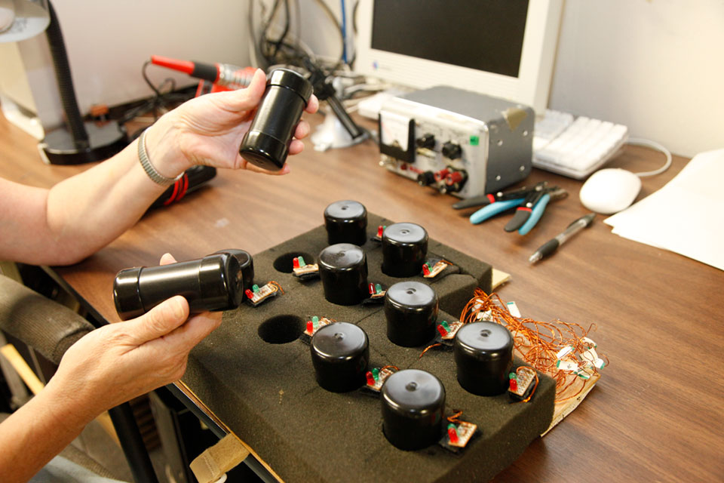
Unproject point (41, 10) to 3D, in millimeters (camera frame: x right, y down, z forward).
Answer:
(-609, -439, 1062)

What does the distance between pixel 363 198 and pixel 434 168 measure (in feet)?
0.50

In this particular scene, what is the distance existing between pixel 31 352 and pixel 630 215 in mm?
1146

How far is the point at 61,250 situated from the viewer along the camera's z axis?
36.4 inches

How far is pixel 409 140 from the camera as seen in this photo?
3.63 ft

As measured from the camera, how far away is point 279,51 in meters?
1.84

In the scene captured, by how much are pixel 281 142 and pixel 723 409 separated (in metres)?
0.61

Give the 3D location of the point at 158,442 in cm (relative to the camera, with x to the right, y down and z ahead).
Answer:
(-55, 55, 152)

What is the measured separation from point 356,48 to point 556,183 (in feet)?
2.87

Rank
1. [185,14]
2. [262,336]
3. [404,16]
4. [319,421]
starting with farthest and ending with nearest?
[185,14] → [404,16] → [262,336] → [319,421]

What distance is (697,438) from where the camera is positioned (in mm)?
586

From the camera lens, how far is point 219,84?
4.38 ft

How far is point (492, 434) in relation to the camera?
53cm

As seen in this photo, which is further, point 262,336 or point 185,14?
point 185,14

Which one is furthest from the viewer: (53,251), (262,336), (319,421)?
(53,251)

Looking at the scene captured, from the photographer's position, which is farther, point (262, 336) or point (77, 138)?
point (77, 138)

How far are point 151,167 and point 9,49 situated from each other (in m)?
0.71

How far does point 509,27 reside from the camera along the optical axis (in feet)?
3.73

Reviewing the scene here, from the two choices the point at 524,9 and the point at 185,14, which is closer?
the point at 524,9

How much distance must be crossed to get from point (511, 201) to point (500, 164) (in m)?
0.07

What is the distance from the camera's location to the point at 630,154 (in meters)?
1.23

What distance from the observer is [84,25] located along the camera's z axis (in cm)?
140

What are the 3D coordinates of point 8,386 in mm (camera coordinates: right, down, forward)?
(-982, 403, 1554)
